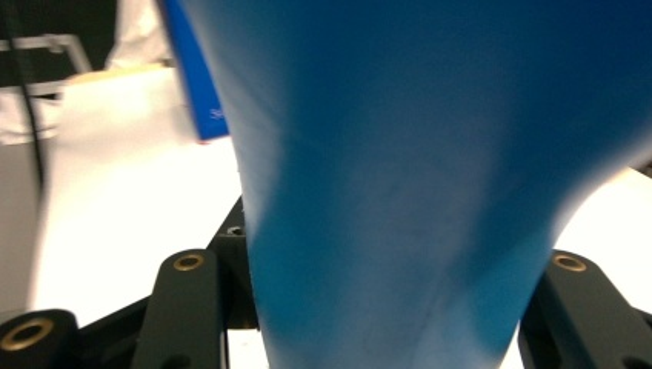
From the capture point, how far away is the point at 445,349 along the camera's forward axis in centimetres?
6.9

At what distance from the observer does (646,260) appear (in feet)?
0.895

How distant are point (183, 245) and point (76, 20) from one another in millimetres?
1423

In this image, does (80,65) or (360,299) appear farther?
(80,65)

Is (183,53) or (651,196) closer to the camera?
(183,53)

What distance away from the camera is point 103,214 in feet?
0.943

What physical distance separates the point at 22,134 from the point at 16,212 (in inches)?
18.20

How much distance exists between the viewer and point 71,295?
23.0 centimetres

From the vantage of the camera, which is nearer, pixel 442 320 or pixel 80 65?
pixel 442 320

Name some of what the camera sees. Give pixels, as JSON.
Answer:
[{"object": "bottle", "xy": [415, 191]}]

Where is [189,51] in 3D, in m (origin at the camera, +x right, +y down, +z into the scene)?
(-0.128, -0.125, 0.313)

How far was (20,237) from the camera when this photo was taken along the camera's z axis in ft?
3.460

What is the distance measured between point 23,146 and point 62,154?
4.726ft

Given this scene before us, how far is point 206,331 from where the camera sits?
5.8cm

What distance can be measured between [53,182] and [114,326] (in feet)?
1.089

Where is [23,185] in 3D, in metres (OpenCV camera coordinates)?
(-1.113, 0.005, 1.224)

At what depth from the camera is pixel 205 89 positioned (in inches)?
13.43

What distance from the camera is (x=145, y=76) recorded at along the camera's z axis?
49.7 cm
